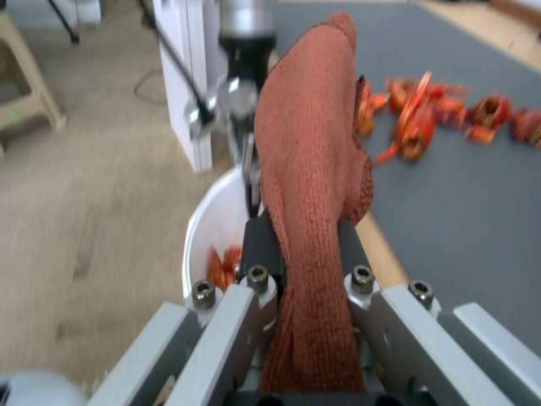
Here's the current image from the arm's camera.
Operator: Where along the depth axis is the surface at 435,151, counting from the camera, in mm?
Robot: 310 mm from the camera.
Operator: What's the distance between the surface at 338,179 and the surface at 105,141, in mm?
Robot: Roughly 1659 mm in a straight line.
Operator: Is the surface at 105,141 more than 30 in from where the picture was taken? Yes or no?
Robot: Yes
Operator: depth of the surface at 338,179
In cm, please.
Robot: Looks like 11.7 cm.
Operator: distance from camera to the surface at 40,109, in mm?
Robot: Roughly 1371 mm from the viewpoint.
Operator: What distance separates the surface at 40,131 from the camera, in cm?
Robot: It's roughly 144.6 cm from the lens.
